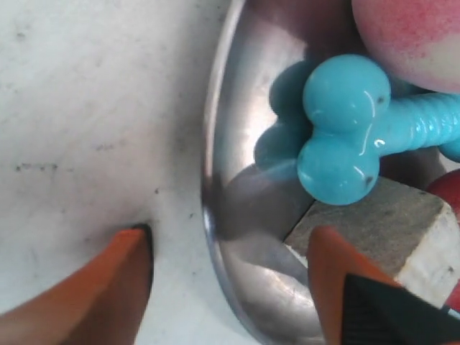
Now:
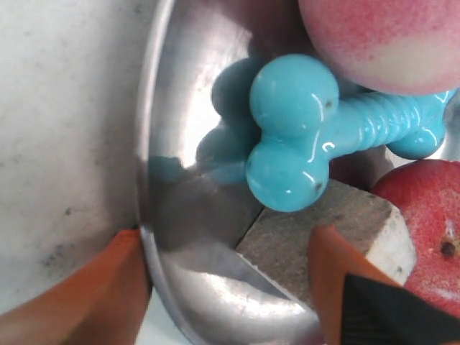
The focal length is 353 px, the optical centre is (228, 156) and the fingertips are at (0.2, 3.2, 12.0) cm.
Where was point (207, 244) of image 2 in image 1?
[258, 236]
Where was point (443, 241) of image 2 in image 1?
out of view
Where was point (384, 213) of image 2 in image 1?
[434, 208]
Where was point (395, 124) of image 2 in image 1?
[448, 125]
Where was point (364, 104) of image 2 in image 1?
[416, 104]
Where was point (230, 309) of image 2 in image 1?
[278, 300]
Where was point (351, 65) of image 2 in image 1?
[404, 63]
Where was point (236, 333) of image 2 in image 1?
[285, 325]
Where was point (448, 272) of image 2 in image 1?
out of view
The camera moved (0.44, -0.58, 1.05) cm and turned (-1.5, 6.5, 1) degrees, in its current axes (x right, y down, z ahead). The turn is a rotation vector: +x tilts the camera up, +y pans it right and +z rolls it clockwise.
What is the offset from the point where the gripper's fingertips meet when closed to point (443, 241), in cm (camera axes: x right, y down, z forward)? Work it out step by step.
Same point in image 1: out of view, so can't triangulate
Depth by eye ~ 15.0 cm
Right of the camera ~ 9.0 cm
Down from the camera ~ 3.5 cm
Offset = (right, down, depth) - fingertips = (9.0, 3.5, 15.0) - (0.2, 3.2, 12.0) = (8.8, 0.3, 3.0) cm
Is that point where the fingertips would close? no
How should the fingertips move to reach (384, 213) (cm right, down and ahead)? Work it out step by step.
Same point in image 1: (434, 208)
Lens distortion: small
Corrected for the turn = (434, 208) rotated by (1.5, -6.5, -1) degrees = (384, 193)
Parallax in y = 193 - 213 = -20 px
Pixels from centre = 193 - 156 = 37 px
Depth = (focal length * move down - pixels from centre * move ahead) / parallax = (353 * (-0.58) - 37 * 1.05) / (-20) = (-204.74 - 38.85) / (-20) = -243.59 / (-20) = 12.2 cm
Right of the camera = (x - centre x) * depth / focal length = (384 - 228) * 12.2 / 353 = 5.4 cm
Down from the camera = (y - centre y) * depth / focal length = (213 - 156) * 12.2 / 353 = 2.0 cm
Offset = (right, down, depth) - fingertips = (5.4, 2.0, 12.2) - (0.2, 3.2, 12.0) = (5.2, -1.2, 0.2) cm
Is that point where the fingertips would close? no
